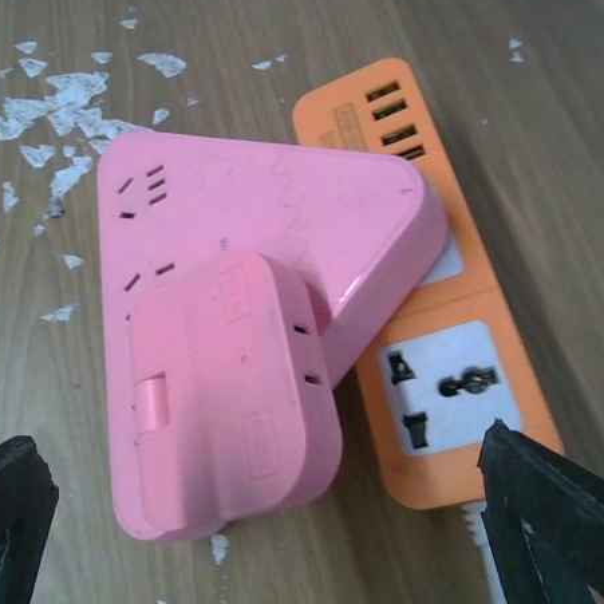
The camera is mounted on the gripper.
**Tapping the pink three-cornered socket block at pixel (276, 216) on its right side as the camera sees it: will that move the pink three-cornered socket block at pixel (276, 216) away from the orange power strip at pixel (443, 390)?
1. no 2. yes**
2.

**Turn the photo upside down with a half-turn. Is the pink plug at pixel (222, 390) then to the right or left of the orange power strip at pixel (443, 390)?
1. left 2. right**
2.

